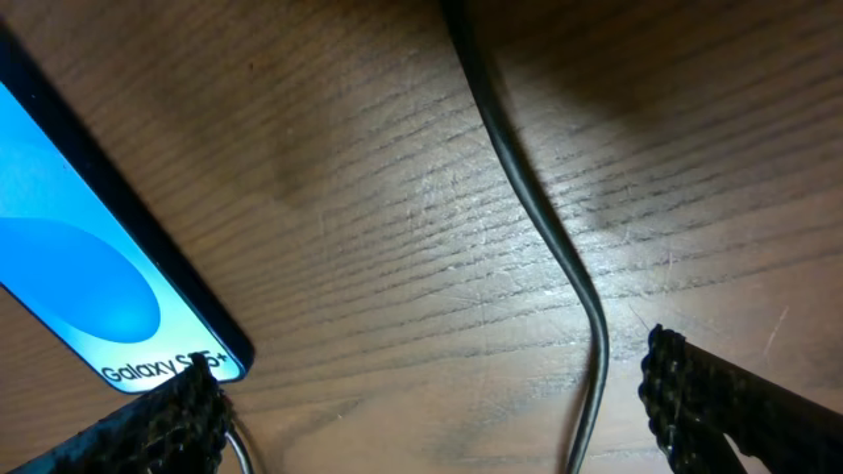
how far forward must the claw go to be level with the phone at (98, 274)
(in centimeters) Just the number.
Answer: 5.3
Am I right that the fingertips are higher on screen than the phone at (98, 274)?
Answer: no
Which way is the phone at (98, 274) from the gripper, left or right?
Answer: left
